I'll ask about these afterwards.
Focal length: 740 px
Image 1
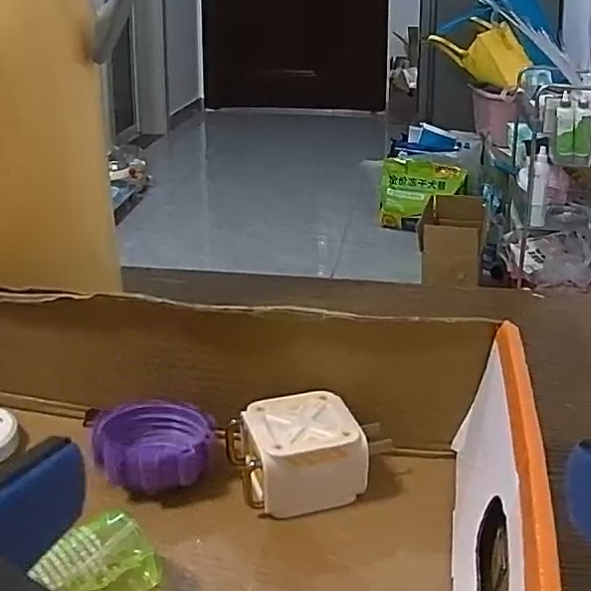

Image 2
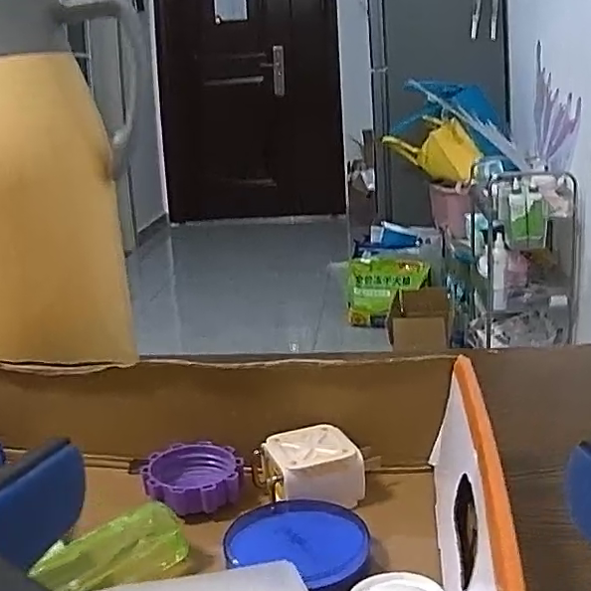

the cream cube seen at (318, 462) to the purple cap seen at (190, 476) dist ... 2.8 in.
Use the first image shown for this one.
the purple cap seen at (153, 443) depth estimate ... 11.7 in.
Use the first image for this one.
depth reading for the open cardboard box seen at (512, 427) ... 9.3 in.
